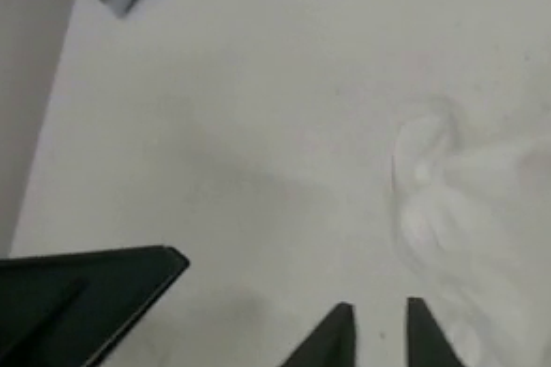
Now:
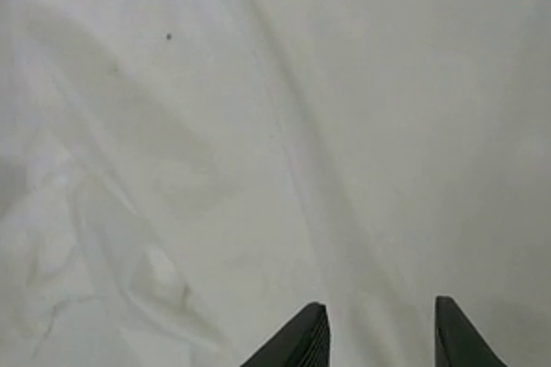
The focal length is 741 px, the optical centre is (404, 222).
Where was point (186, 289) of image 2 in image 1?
hidden
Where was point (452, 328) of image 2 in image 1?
on the gripper
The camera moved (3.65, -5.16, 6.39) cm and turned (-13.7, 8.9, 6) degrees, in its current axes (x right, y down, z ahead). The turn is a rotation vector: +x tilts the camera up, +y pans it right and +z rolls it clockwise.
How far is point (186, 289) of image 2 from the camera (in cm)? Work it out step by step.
In image 1: hidden, so can't triangulate
Depth ≈ 26.3 cm
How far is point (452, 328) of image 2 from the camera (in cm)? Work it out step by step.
In image 1: it moves with the camera, so can't triangulate
Depth ≈ 12.6 cm
